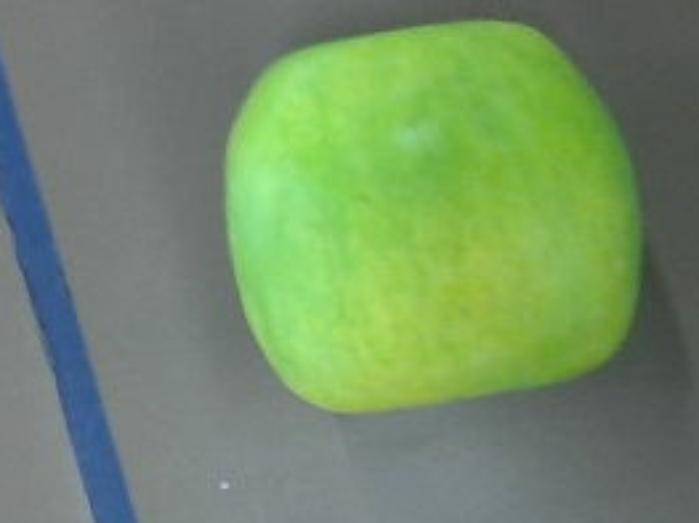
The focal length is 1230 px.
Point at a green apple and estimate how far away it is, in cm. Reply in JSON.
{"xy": [431, 181], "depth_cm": 22.9}
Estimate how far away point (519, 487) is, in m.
0.273
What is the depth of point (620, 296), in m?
0.242
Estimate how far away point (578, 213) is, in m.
0.235
